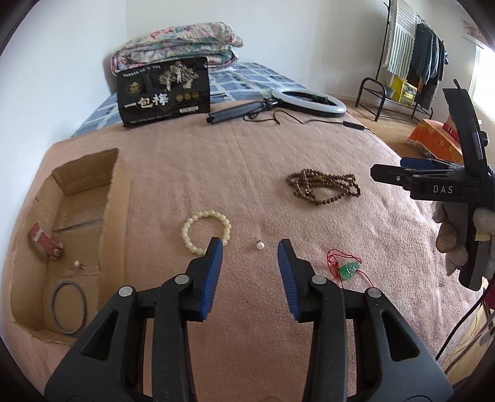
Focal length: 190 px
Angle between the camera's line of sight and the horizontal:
48°
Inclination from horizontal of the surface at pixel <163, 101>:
66°
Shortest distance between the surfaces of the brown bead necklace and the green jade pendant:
9.1 cm
